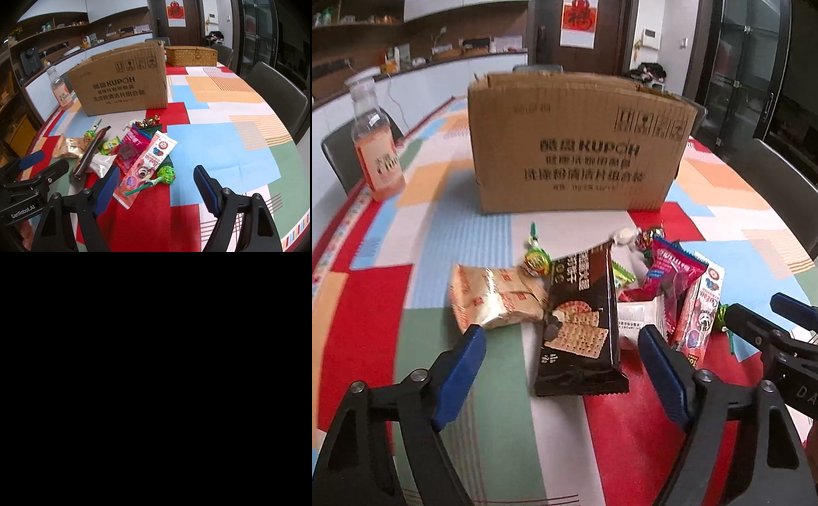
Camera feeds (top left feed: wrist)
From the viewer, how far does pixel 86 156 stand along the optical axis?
0.543 feet

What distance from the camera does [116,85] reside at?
0.235 m

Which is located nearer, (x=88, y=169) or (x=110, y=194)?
(x=110, y=194)

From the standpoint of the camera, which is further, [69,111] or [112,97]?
[69,111]

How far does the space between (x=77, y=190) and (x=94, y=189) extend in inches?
5.87

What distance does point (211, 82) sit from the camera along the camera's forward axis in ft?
1.215

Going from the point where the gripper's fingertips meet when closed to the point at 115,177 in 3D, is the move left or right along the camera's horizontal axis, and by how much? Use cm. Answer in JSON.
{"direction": "left", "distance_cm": 3.9}

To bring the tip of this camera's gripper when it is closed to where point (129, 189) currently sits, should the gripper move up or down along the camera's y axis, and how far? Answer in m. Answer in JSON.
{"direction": "down", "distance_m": 0.043}

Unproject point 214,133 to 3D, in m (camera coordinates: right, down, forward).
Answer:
(0.116, -0.001, 0.219)

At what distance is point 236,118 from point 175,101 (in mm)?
166

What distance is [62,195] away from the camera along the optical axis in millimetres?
156

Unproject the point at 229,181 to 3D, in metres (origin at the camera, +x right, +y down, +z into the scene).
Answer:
(0.114, 0.074, 0.152)

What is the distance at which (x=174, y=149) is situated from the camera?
8.16 inches

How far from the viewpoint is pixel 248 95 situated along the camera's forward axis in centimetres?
30.0

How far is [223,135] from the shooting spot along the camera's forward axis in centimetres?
21.2

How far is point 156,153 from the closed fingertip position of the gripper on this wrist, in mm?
46

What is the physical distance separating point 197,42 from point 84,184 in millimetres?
2705

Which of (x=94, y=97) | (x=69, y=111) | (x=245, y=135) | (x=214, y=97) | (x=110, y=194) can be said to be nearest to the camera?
(x=110, y=194)

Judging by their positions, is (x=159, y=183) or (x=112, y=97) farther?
(x=112, y=97)

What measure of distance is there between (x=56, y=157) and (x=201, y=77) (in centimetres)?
51.7

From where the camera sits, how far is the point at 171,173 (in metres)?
0.154

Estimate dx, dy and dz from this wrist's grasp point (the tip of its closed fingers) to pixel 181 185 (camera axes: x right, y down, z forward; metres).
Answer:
(0.035, 0.040, 0.032)

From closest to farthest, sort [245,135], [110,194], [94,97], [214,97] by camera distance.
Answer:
[110,194], [245,135], [94,97], [214,97]

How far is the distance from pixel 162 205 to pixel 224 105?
10.95 inches

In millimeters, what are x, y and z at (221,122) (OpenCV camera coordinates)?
(141, -25, 236)

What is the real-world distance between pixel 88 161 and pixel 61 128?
9.97 inches

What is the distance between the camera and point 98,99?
0.262 m
